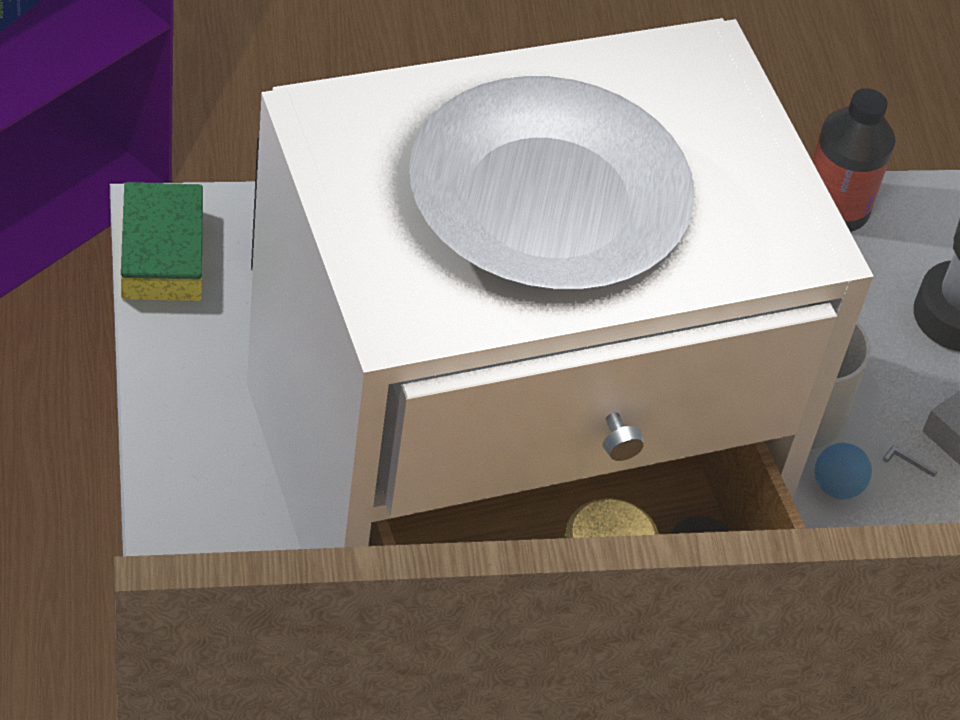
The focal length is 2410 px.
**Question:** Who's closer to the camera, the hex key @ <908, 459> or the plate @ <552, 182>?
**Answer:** Going with the plate.

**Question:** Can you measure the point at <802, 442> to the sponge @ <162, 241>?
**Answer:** Best guess: 0.55 m.

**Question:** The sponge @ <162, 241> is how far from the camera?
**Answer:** Somewhere near 1.94 m.

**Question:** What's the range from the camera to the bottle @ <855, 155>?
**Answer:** Around 2.00 m.

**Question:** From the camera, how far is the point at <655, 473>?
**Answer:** The depth is 1.86 m.

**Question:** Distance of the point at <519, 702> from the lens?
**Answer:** It's 1.29 m away.

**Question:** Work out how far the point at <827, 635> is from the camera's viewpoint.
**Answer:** Somewhere near 1.28 m.

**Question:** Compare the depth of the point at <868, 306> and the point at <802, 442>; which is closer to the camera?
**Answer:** The point at <802, 442>.

